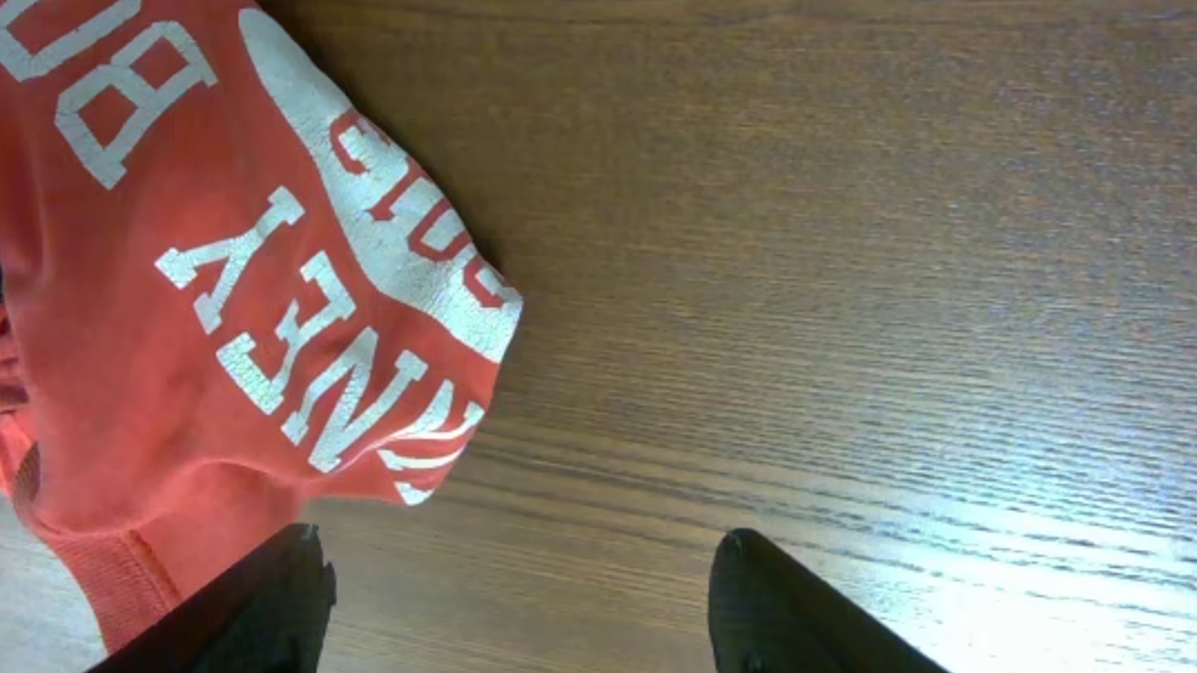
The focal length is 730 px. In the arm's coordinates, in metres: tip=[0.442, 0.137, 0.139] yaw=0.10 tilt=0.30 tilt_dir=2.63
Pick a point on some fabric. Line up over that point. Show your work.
Fabric: at (228, 366)
Going straight down, the gripper lands at: (634, 296)
Gap right in the image ≈ -0.084 m
Gap up in the image ≈ -0.001 m
Image right, in the arm's axes = (cos(yaw), sin(yaw)) = (cos(0.10), sin(0.10)) = (0.995, 0.100)
Image up, in the arm's axes = (-sin(yaw), cos(yaw)) = (-0.100, 0.995)
Move = gap right * image right + gap up * image up = -0.084 * (0.995, 0.100) + (-0.001) * (-0.100, 0.995) = (-0.083, -0.009) m
New position = tip + move = (0.442, 0.137) + (-0.083, -0.009) = (0.359, 0.128) m
Distance to move = sqrt((-0.083)^2 + (-0.009)^2) = 0.083 m
Lined up to begin with (within 0.02 m)? 0.083 >= 0.02, so no
